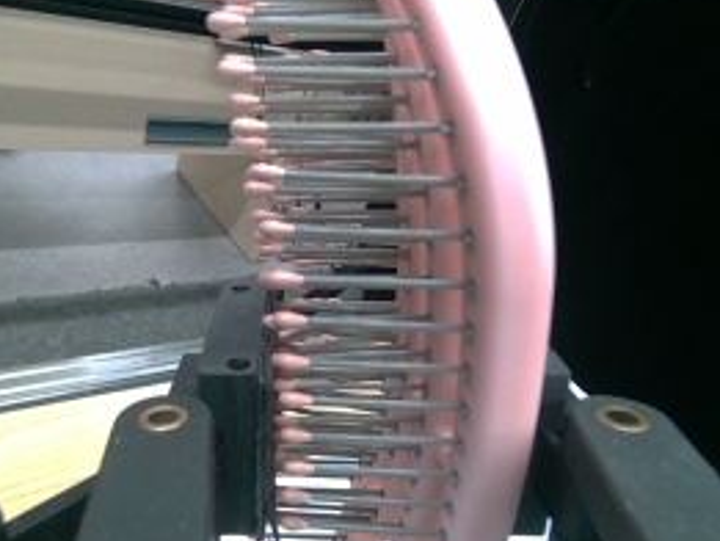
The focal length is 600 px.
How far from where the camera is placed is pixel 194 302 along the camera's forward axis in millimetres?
1458

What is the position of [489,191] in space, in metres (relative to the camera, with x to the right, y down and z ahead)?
(0.015, -0.009, 0.073)

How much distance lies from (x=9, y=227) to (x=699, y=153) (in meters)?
1.529

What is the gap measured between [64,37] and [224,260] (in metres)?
0.725

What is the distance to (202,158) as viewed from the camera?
1.847 m

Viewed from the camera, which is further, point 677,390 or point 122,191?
point 122,191

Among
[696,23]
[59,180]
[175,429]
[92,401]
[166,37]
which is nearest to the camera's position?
[175,429]

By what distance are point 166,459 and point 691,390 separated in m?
1.262

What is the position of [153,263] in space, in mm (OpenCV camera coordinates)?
(-546, -18, 1529)

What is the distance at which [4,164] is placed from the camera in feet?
5.575

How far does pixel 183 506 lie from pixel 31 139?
130.9 centimetres

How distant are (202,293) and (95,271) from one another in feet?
0.887

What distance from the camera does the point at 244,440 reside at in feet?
0.274

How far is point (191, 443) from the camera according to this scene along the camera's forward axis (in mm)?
69

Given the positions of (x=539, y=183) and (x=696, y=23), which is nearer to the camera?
(x=539, y=183)

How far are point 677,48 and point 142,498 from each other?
1304 mm

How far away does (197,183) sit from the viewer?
74.88 inches

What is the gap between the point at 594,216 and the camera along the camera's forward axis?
50.33 inches

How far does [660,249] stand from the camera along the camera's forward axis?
1.179m

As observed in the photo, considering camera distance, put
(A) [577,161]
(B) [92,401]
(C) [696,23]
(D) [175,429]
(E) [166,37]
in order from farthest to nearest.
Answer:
(A) [577,161] → (E) [166,37] → (C) [696,23] → (B) [92,401] → (D) [175,429]

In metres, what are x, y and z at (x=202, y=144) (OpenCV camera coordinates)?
(-0.374, -0.297, 1.394)

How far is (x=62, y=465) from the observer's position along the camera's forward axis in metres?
0.307

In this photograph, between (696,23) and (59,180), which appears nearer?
(696,23)
